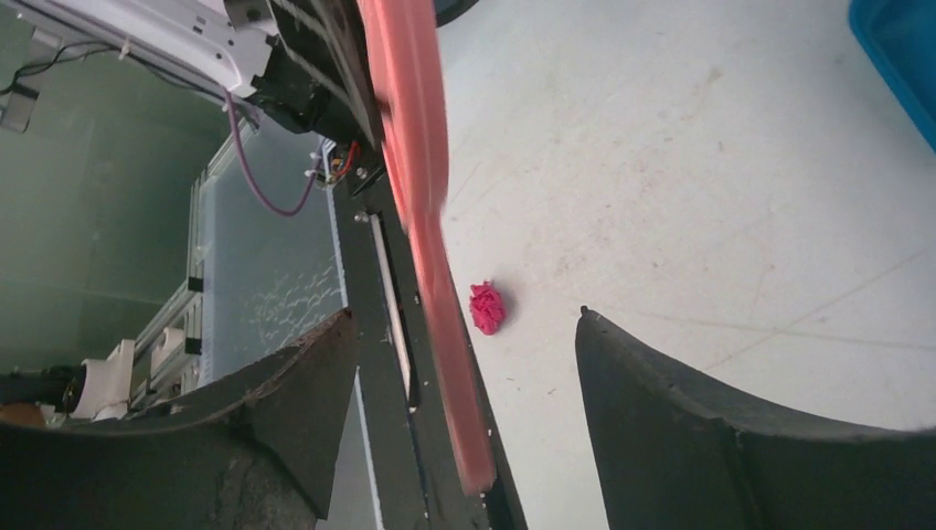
| the blue dustpan lateral offset from the gripper axis | Right by 9.4 inches. |
| the blue dustpan forward distance from tips along the approach axis | 7.2 inches. |
